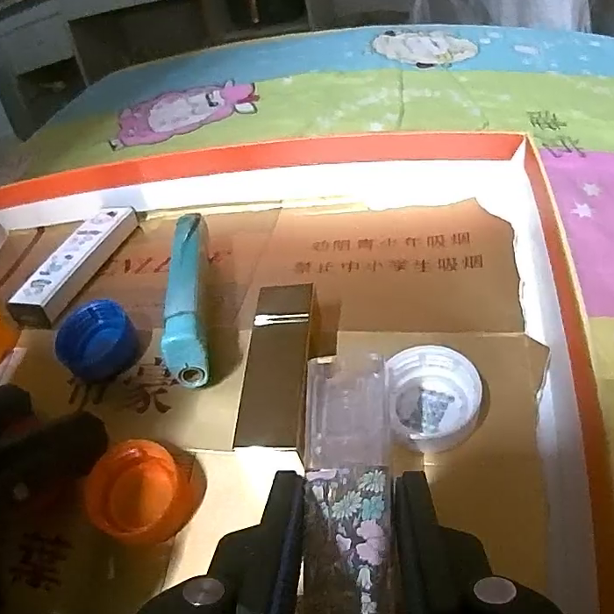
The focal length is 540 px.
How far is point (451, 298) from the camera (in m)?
0.187
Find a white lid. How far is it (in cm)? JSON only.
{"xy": [434, 384], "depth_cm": 14.9}
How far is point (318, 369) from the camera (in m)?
0.142
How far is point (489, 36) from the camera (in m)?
0.408
